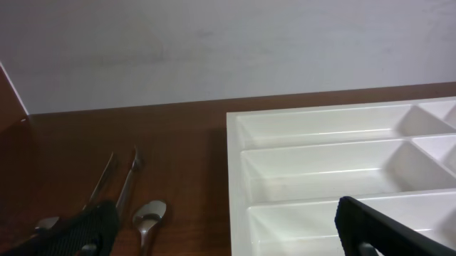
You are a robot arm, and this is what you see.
**Compute the depth of the spoon near column 149, row 214 in camera coordinates. (in m) Tell me briefly.**
0.305 m from the camera.

**With depth held fixed, what translation aligns the gripper with the spoon near column 149, row 214? (in m) Tell me briefly.**
0.104 m left and 0.164 m down in the gripper frame.

